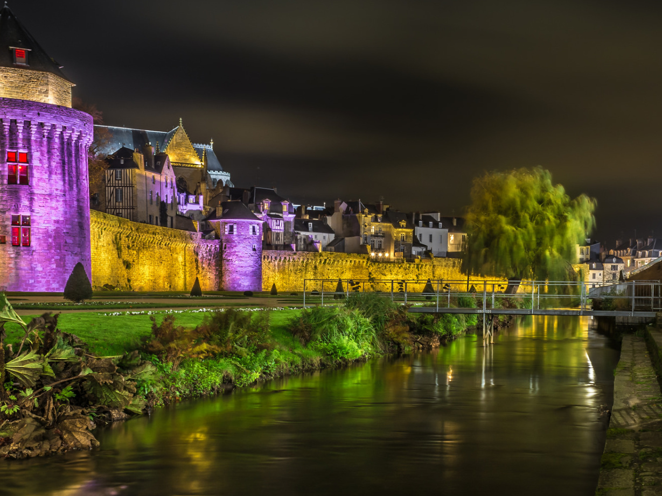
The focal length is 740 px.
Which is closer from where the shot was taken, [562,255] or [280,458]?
[280,458]

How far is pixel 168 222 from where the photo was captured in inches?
2972

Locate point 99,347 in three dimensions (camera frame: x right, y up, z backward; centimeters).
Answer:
(-480, -207, -1552)

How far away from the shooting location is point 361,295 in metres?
27.9

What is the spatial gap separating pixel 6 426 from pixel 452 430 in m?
7.43

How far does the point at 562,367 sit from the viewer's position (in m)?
22.7

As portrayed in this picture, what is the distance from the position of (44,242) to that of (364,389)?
21.6 metres

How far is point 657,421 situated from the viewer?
993 cm

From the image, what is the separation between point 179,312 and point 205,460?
471 inches

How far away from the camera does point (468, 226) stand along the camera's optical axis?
3839 centimetres

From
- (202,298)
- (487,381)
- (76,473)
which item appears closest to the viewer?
(76,473)

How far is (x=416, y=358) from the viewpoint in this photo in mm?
25645

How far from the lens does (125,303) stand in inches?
1045

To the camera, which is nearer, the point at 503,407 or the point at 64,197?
the point at 503,407

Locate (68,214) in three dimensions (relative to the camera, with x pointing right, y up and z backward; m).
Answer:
(-12.43, 1.57, -35.38)

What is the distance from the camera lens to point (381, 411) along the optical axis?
602 inches

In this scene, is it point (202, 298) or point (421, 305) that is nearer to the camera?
point (421, 305)

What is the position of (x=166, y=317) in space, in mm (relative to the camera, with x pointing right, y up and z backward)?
(-3907, -1641, -17720)

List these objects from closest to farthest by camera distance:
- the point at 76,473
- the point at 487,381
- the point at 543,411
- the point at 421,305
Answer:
the point at 76,473 → the point at 543,411 → the point at 487,381 → the point at 421,305

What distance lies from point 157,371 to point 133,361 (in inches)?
33.3

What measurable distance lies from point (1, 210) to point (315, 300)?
587 inches

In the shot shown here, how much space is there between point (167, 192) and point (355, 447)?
67.9 metres

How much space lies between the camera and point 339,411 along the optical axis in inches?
597
